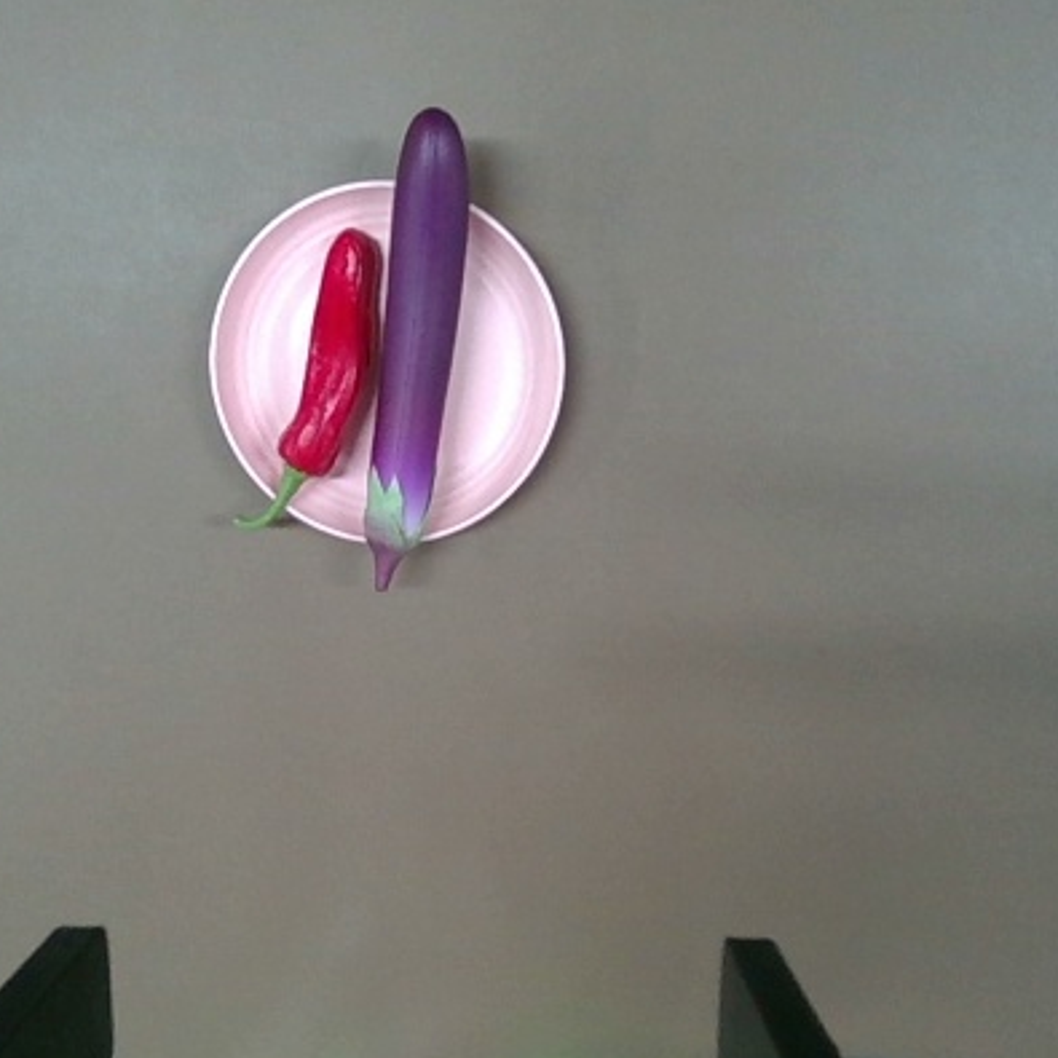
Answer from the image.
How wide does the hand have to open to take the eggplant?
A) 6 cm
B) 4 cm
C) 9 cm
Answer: B)
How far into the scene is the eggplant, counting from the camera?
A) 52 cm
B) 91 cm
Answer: A)
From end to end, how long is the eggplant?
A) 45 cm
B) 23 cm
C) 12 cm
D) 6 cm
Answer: B)
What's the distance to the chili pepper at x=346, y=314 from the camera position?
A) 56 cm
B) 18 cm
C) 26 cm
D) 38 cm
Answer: A)
